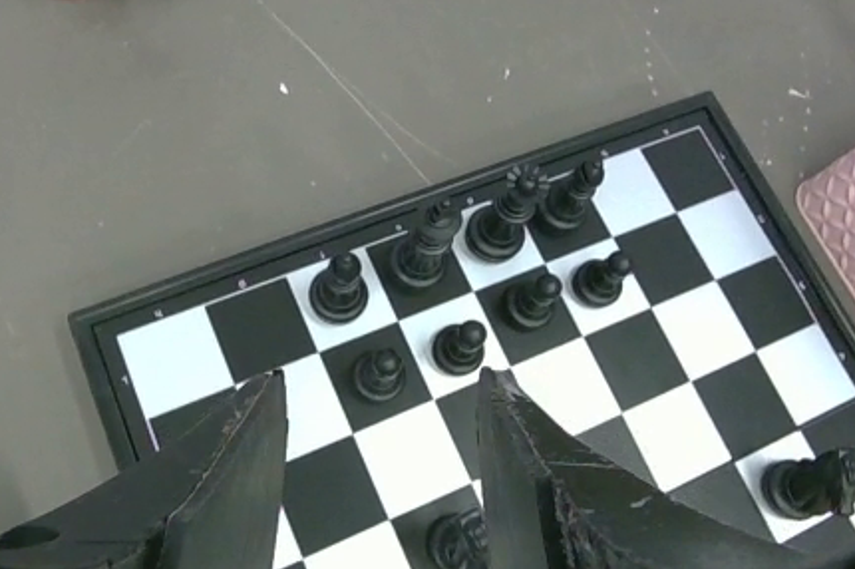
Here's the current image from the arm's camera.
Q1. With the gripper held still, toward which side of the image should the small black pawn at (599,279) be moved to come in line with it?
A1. Left.

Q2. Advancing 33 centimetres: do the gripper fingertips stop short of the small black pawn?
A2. Nope.

